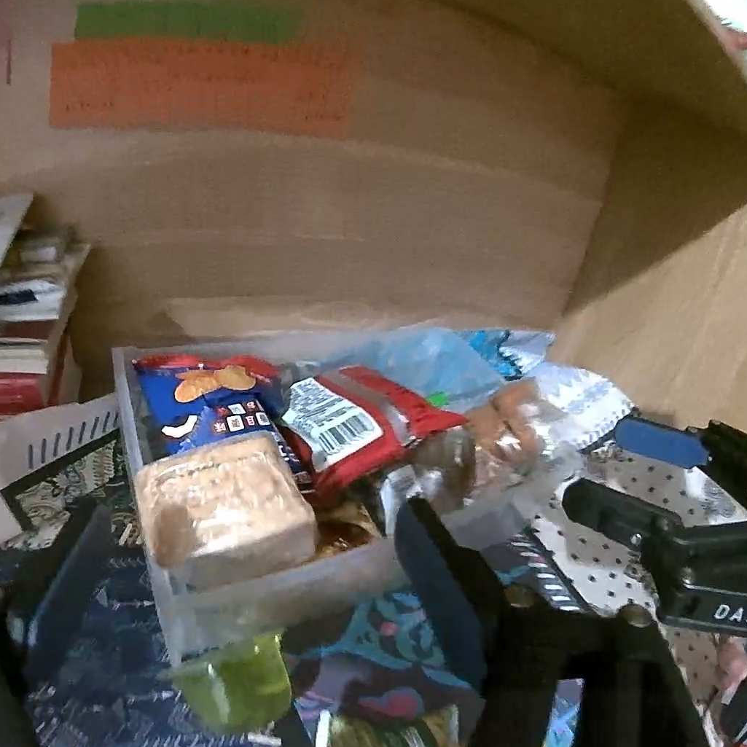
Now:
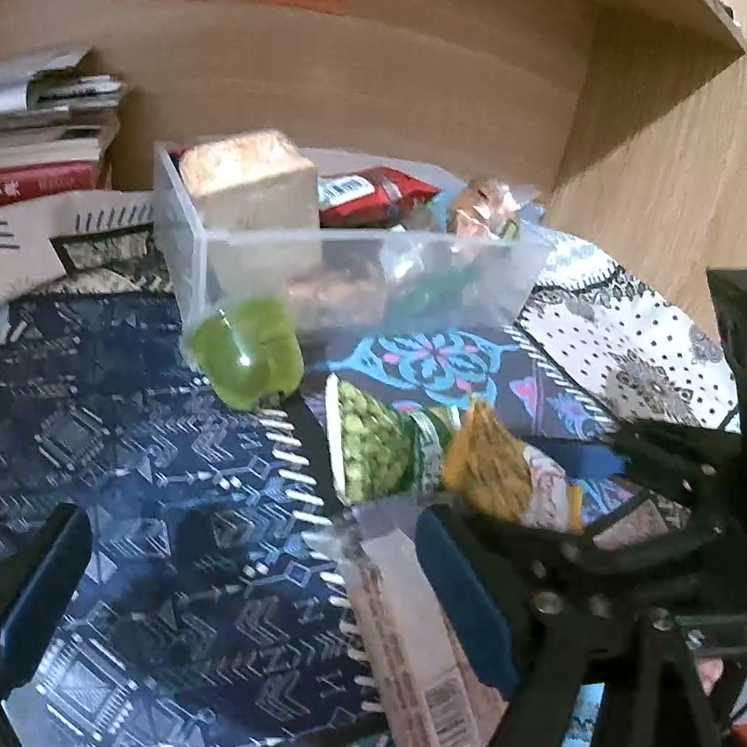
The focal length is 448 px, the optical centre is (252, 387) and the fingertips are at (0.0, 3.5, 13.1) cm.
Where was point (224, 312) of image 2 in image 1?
[205, 663]
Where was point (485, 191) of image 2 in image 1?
[510, 421]
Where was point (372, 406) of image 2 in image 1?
[362, 742]
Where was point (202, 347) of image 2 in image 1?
[184, 689]
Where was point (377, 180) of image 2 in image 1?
[384, 413]
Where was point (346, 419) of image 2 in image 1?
out of view
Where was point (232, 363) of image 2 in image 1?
[216, 709]
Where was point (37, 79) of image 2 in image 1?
out of view
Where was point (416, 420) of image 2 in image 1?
[407, 742]
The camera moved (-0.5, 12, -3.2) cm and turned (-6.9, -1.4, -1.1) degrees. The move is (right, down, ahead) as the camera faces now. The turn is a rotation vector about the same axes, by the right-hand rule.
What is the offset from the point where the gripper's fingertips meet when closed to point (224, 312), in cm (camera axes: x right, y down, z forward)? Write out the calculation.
Match in image 1: (205, 663)
Lens distortion: too large to triangulate
Depth ≈ 19.1 cm
Right of the camera = (x - centre x) · depth / focal length = (224 - 252) · 19.1 / 448 = -1.2 cm
Down from the camera = (y - centre y) · depth / focal length = (312 - 387) · 19.1 / 448 = -3.2 cm
From the fingertips = (right, down, depth) - fingertips = (-1.2, -3.2, 19.1) - (0.0, 3.5, 13.1) = (-1.2, -6.7, 6.0) cm
Between the fingers? no
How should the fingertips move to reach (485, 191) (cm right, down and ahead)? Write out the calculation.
Match in image 1: (510, 421)
Lens distortion: too large to triangulate
Depth ≈ 23.9 cm
Right of the camera ≈ 14.9 cm
Down from the camera ≈ -12.5 cm
From the fingertips = (right, down, depth) - fingertips = (14.9, -12.5, 23.9) - (0.0, 3.5, 13.1) = (14.9, -16.0, 10.8) cm
Between the fingers? no
